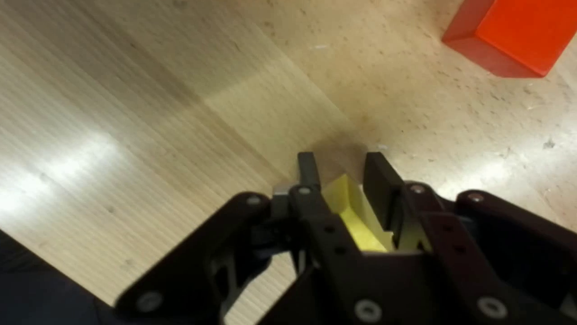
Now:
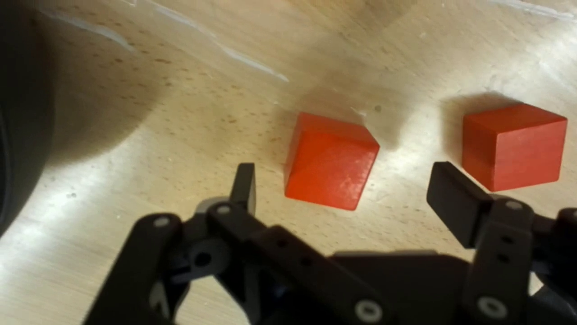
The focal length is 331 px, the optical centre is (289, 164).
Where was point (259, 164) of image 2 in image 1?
[416, 23]
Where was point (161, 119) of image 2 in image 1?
out of view
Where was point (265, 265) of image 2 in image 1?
on the gripper
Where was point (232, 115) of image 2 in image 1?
out of view
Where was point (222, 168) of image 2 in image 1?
[374, 16]
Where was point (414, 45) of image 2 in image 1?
out of view
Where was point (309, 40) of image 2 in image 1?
out of view
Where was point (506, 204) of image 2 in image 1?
on the gripper
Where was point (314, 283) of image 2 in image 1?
on the gripper
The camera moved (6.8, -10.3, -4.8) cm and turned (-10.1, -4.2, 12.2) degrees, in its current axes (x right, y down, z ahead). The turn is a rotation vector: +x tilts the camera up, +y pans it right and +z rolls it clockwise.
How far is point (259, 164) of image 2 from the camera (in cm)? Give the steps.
In image 1: (416, 23)
Lens distortion: small
Without the rotation = (416, 23) rotated by (10.1, 4.2, -12.2) degrees = (416, -89)
Parallax in y = -89 - 164 = -253 px
Pixels from centre = -89 - 164 = -253 px
Depth = (focal length * move down - pixels from centre * move ahead) / parallax = (331 * (-10.3) - (-253) * (-4.8)) / (-253) = (-3409.3 - 1214.4) / (-253) = -4623.7 / (-253) = 18.3 cm
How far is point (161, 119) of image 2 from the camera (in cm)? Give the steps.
In image 1: out of view, so can't triangulate
Estimated depth ~ 17.0 cm
